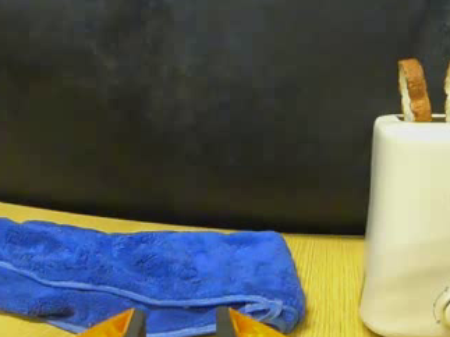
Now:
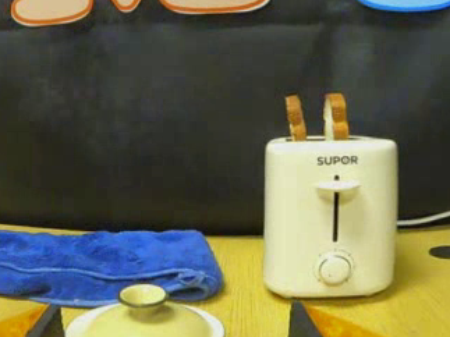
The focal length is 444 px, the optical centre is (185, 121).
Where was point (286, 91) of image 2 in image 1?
[398, 53]
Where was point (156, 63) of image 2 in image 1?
[230, 18]
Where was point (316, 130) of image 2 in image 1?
[438, 106]
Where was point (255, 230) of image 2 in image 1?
[351, 231]
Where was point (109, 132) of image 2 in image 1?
[173, 106]
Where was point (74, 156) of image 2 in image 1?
[131, 135]
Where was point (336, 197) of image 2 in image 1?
out of view
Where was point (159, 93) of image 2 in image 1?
[235, 57]
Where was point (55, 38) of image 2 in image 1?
out of view
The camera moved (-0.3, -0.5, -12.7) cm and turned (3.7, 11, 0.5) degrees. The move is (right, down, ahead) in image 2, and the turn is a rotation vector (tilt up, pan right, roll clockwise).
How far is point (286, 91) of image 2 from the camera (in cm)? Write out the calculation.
Same point in image 1: (398, 53)
Lens distortion: too large to triangulate
Estimated depth ~ 59.3 cm
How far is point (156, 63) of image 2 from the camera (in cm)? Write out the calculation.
Same point in image 1: (230, 18)
Lens distortion: too large to triangulate
Estimated depth ~ 60.5 cm
